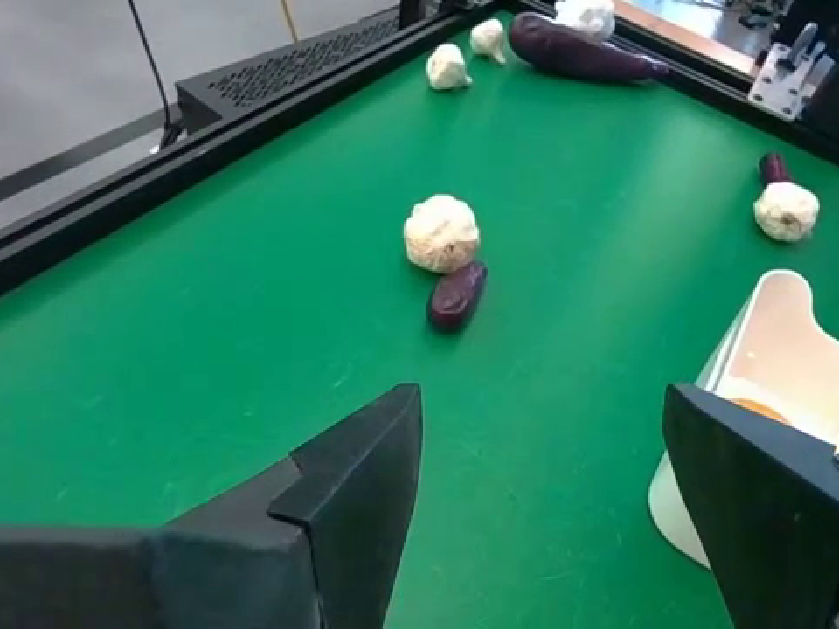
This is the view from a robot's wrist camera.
After mirroring the image horizontally, which of the two has the larger x coordinate, the whitish garlic bulb at pixel 439,229 or the whitish garlic-like bulb at pixel 785,208?
Options: the whitish garlic bulb | the whitish garlic-like bulb
the whitish garlic bulb
Should I tell a person facing the camera to turn to their left from the whitish garlic bulb at pixel 439,229 to find the whitish garlic-like bulb at pixel 785,208?
Options: no | yes
yes
